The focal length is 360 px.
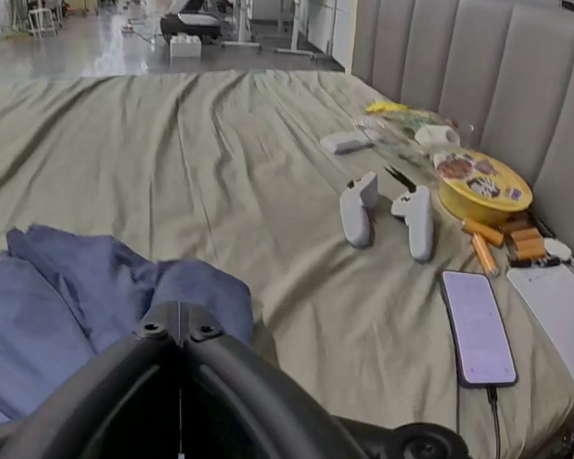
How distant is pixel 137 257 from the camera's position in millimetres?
384

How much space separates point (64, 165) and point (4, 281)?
26.9cm

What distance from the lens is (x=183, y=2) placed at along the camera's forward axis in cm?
334.2

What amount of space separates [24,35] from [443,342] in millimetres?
6336

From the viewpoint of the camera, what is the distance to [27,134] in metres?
0.560

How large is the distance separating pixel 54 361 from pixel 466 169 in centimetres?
64.5

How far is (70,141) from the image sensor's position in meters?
0.568

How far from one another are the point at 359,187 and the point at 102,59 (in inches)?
142.13

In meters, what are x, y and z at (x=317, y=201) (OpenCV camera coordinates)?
(0.047, -0.041, 0.544)

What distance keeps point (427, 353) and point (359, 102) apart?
2.431 ft

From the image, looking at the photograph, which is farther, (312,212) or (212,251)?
(312,212)

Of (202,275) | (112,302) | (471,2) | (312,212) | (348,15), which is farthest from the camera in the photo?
(348,15)

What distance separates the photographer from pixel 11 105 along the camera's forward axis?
0.662 metres

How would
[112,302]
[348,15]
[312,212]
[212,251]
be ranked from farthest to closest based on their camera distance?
[348,15] > [312,212] > [212,251] > [112,302]

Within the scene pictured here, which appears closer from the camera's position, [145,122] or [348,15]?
[145,122]

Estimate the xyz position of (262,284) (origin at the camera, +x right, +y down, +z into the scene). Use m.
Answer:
(-0.025, 0.062, 0.400)

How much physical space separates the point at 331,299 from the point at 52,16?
20.388 feet

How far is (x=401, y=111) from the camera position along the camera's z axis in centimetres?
80.1

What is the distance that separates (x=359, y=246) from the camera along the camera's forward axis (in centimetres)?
47.4

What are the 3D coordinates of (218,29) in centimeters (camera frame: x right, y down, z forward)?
(-68.4, -225.0, 351.4)

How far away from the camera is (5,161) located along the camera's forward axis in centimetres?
47.4

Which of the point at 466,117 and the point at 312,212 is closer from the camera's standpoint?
the point at 312,212

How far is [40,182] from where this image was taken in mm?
454
